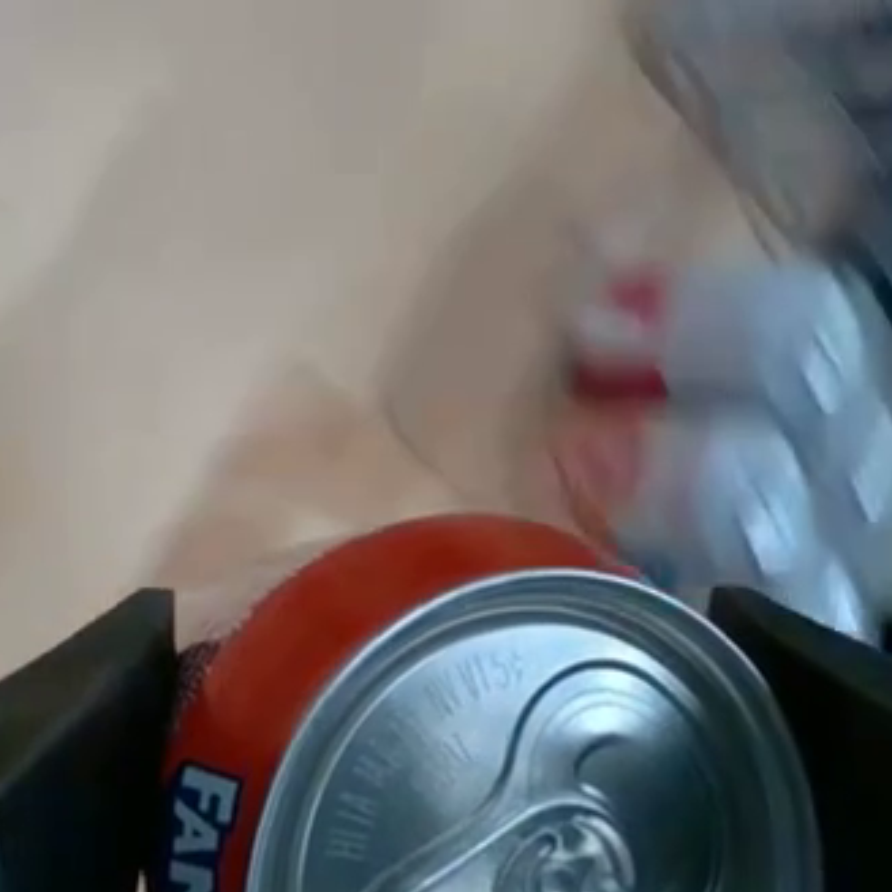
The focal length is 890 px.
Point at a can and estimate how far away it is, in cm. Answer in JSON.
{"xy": [490, 784], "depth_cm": 8.2}
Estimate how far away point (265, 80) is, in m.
0.34
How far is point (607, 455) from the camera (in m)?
0.39
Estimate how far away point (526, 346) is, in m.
0.43
